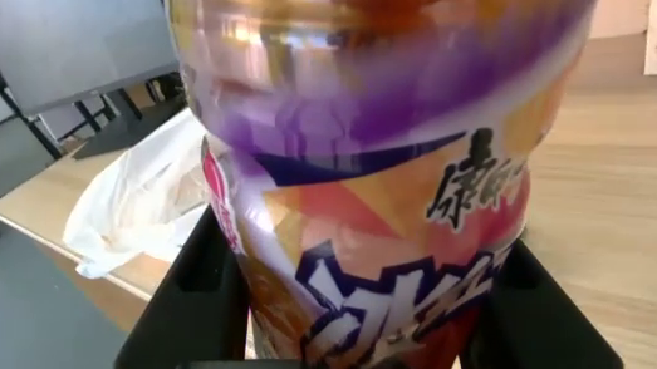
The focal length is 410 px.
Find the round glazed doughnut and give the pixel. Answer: I can't find the round glazed doughnut in this picture.
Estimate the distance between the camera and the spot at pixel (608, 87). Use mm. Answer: Looking through the camera, the spot at pixel (608, 87) is about 410 mm away.
